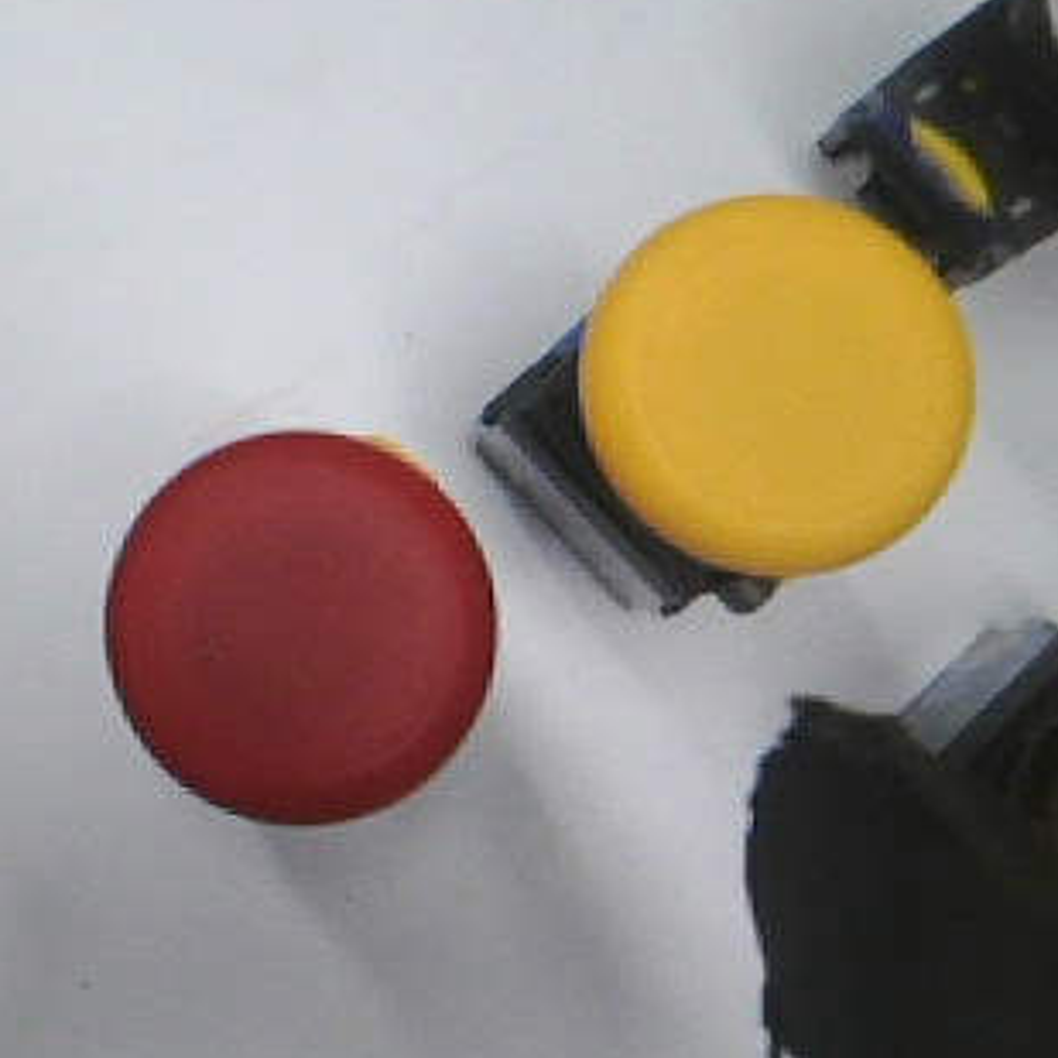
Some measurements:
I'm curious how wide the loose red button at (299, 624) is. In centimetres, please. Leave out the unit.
4
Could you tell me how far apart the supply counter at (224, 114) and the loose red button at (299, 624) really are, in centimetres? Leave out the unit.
11
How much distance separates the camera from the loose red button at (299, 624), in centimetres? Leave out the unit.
16
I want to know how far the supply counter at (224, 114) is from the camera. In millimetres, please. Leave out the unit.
245
